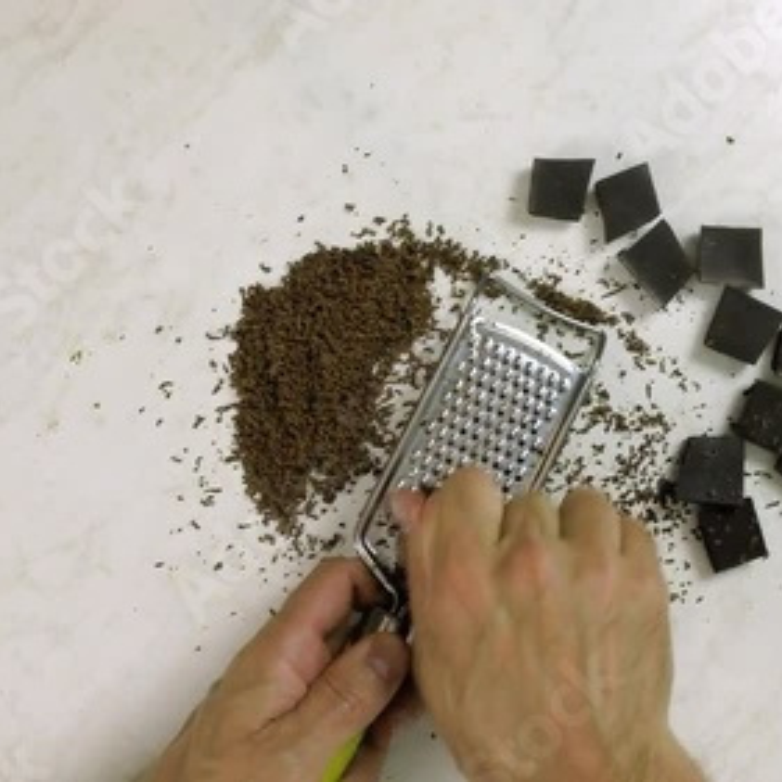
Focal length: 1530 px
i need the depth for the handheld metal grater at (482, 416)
Close to 0.560 m.

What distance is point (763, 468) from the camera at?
About 0.599 m from the camera.

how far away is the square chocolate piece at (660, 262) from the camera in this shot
Estimated at 0.588 m.

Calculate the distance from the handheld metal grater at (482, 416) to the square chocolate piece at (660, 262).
About 0.096 m.

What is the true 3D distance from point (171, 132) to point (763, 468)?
approx 0.267 m

